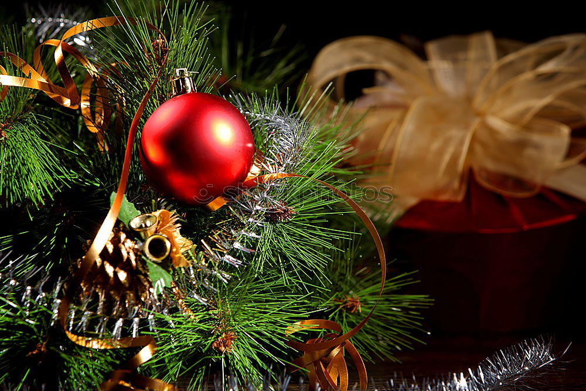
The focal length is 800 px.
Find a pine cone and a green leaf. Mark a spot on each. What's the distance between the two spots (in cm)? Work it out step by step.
Pine cone: pixel (116, 279), depth ≈ 43.6 cm
Green leaf: pixel (158, 276), depth ≈ 42.8 cm
Offset in the image plane ≈ 2.4 cm
Depth offset = 43.6 − 42.8 = 0.8 cm
Total distance = √(offset in the image plane² + depth offset²) = √(2.4² + 0.8²) = 2.5 cm
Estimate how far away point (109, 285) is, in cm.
43.6
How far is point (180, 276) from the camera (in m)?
0.451
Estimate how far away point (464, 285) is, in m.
0.615
